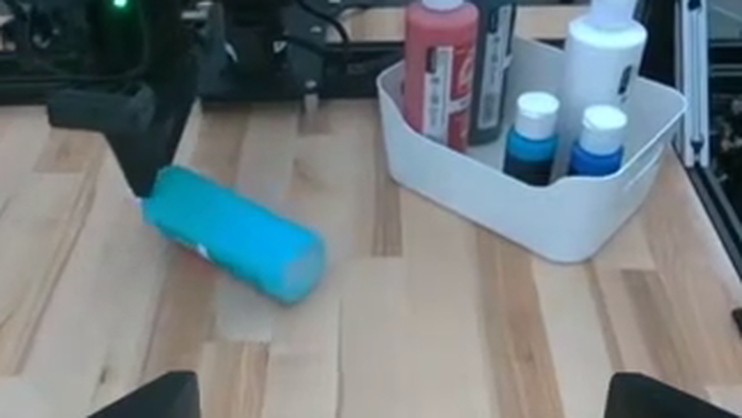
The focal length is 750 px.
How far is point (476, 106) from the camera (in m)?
0.58
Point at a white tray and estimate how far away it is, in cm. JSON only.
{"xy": [559, 217], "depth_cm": 49.7}
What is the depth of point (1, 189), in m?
0.61
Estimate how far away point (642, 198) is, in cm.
55.8
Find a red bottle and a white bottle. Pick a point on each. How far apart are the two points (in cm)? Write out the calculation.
Red bottle: at (442, 19), depth ≈ 49.6 cm
White bottle: at (600, 53), depth ≈ 46.9 cm
Gap across the image ≈ 10.2 cm
Depth gap = 49.6 − 46.9 = 2.7 cm
Straight-line distance = √(gap across the image² + depth gap²) = √(10.2² + 2.7²) = 10.6 cm
